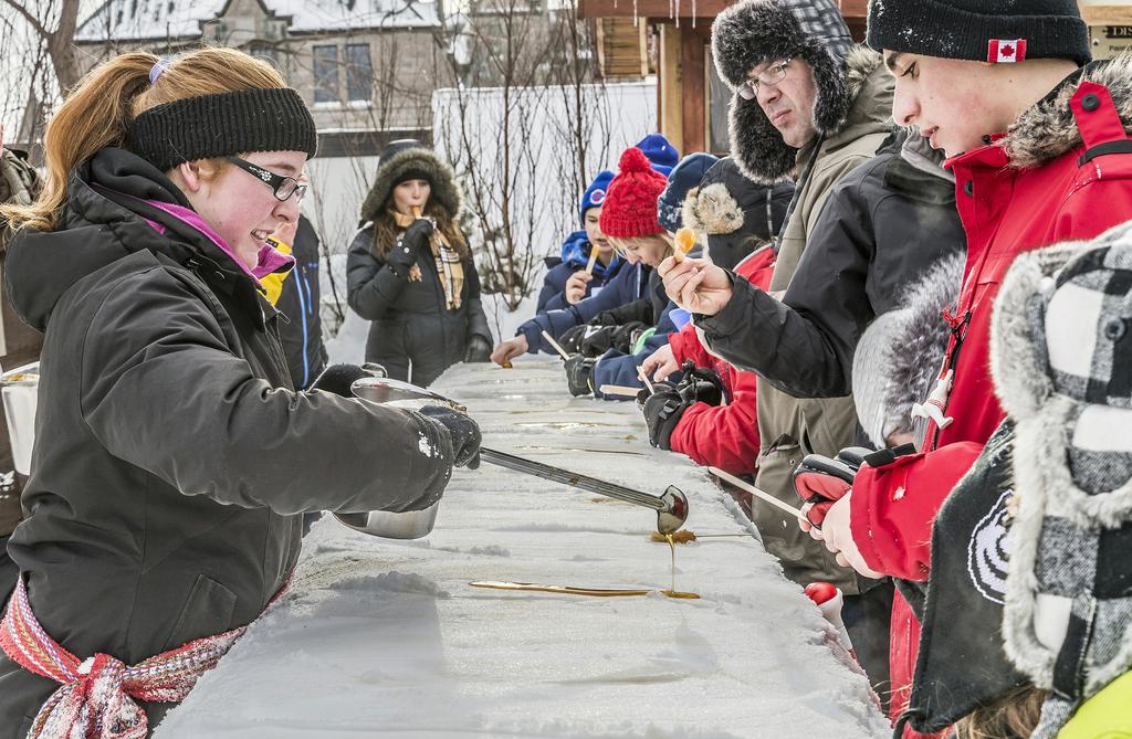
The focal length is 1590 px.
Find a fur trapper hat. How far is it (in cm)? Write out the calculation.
Pixel: (735, 212)
Endpoints: (684, 222), (789, 201)
Size in pixels = sqrt((789 - 684)**2 + (222 - 201)**2) = 107 px
Real size ~ 18.6 cm
Distance from the camera = focal length * real size / size in pixels = 1590 * 18.6 / 107 = 276.4 cm
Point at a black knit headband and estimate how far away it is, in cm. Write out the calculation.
Pixel: (224, 126)
Endpoints: (132, 137), (313, 119)
Size in pixels = sqrt((313 - 132)**2 + (137 - 119)**2) = 182 px
Real size ~ 20.4 cm
Distance from the camera = focal length * real size / size in pixels = 1590 * 20.4 / 182 = 178.2 cm
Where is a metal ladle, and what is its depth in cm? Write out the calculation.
Pixel: (660, 504)
Endpoints: (355, 381), (685, 519)
Size in pixels = sqrt((685 - 355)**2 + (519 - 381)**2) = 358 px
Real size ~ 45.0 cm
Distance from the camera = focal length * real size / size in pixels = 1590 * 45.0 / 358 = 199.9 cm
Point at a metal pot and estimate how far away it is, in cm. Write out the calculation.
Pixel: (391, 521)
Endpoints: (335, 517), (435, 521)
Size in pixels = sqrt((435 - 335)**2 + (521 - 517)**2) = 100 px
Real size ~ 11.8 cm
Distance from the camera = focal length * real size / size in pixels = 1590 * 11.8 / 100 = 187.6 cm
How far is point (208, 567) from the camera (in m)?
1.656
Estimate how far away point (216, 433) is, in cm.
148.7
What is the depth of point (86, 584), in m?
1.617
